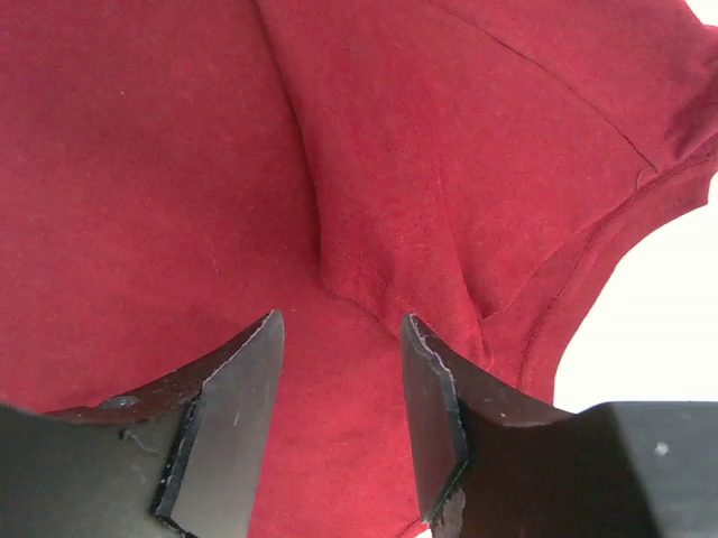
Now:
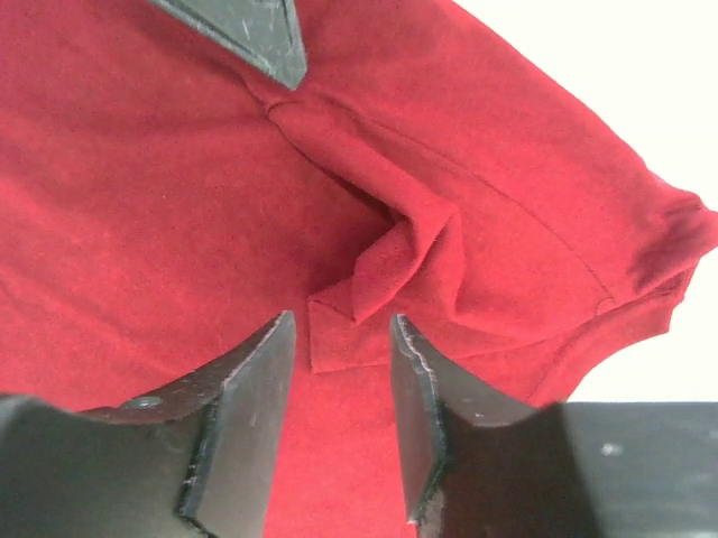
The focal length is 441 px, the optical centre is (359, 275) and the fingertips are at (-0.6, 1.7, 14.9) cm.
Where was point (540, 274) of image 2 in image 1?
[567, 148]
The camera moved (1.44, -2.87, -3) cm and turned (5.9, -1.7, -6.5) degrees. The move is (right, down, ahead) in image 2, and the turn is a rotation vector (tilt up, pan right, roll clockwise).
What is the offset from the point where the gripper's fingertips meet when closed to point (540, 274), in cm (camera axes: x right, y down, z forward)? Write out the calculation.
Same point in image 1: (567, 148)
Lens distortion: small
Corrected for the turn = (567, 148) rotated by (-5.9, 1.7, 6.5) degrees = (589, 219)
Disparity in y = 219 − 274 = -55 px
Pixels from centre = 219 − 275 = -56 px
Depth = (focal length × move down − pixels from centre × move ahead) ÷ disparity = (441 × (-2.87) − (-56) × (-3)) ÷ (-55) = (-1265.67 − 168) ÷ (-55) = -1433.67 ÷ (-55) = 26.1 cm
Right of the camera = (x − centre x) × depth ÷ focal length = (540 − 359) × 26.1 ÷ 441 = 10.7 cm
Down from the camera = (y − centre y) × depth ÷ focal length = (274 − 275) × 26.1 ÷ 441 = -0.1 cm
From the fingertips = (right, down, depth) − fingertips = (10.7, -0.1, 26.1) − (-0.6, 1.7, 14.9) = (11.3, -1.8, 11.2) cm
Between the fingers? no
